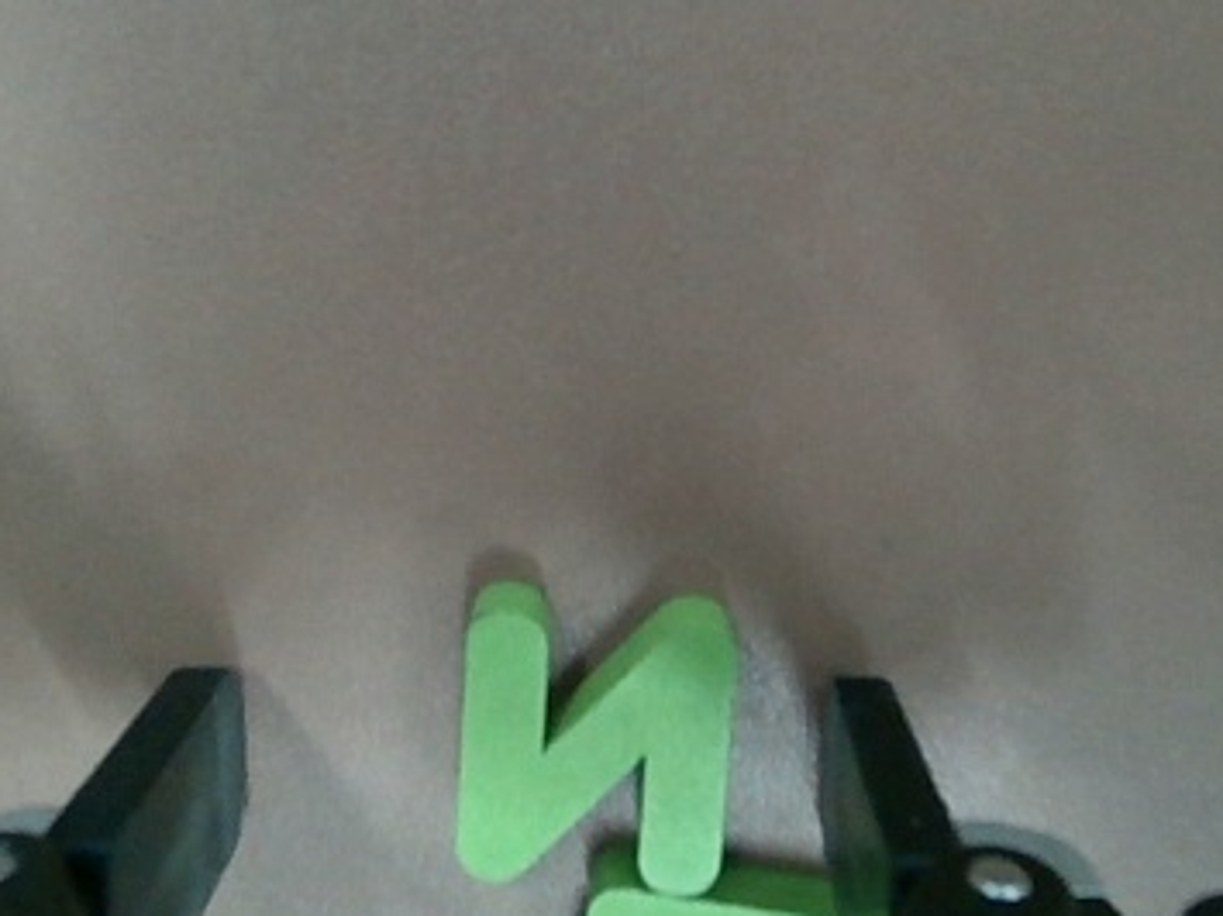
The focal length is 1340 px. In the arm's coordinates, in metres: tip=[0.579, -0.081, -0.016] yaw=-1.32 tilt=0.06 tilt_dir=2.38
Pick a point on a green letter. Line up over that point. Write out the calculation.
Green letter: at (652, 711)
Going straight down, the gripper lands at: (529, 767)
Offset right in the image ≈ 0.016 m
Offset up in the image ≈ 0.015 m
Image right, in the arm's axes = (cos(yaw), sin(yaw)) = (cos(-1.32), sin(-1.32)) = (0.248, -0.969)
Image up, in the arm's axes = (-sin(yaw), cos(yaw)) = (0.969, 0.248)
Move = offset right × image right + offset up × image up = 0.016 × (0.248, -0.969) + 0.015 × (0.969, 0.248) = (0.019, -0.012) m
Target = tip + move = (0.579, -0.081) + (0.019, -0.012) = (0.598, -0.093) m
Distance to move = √(0.019² + (-0.012)²) = 0.022 m
Lined up to begin with (within 0.02 m)? 0.022 ≥ 0.02, so no
